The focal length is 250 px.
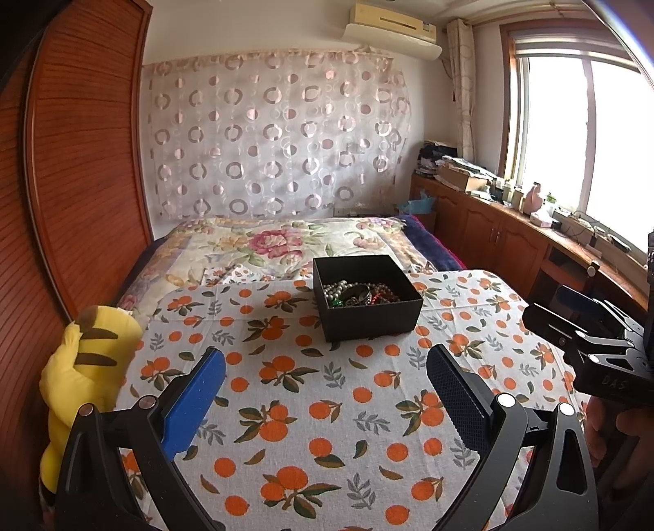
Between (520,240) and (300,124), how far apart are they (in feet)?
5.929

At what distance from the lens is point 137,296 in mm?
670

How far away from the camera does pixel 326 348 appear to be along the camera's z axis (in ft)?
1.013

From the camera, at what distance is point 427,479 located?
0.533ft

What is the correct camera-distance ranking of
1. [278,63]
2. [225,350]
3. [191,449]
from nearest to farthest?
[191,449], [225,350], [278,63]

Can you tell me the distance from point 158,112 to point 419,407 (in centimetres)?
242.2

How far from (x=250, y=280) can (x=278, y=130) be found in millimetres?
1480

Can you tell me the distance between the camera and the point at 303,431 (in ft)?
0.696

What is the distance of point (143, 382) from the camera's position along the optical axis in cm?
23.0

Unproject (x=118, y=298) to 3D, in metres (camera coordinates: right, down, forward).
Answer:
(-0.802, 0.079, 0.723)

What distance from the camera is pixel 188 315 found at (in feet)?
1.129

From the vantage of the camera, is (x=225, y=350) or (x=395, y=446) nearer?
(x=395, y=446)

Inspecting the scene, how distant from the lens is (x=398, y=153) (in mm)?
2020

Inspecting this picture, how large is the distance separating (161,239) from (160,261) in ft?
1.163

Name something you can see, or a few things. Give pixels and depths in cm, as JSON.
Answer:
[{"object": "jewelry box", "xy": [367, 297], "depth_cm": 33.2}]

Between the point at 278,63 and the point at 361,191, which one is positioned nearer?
the point at 278,63

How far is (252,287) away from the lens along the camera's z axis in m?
0.415

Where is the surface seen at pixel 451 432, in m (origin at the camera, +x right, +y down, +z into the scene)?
(0.131, 0.162, 0.203)
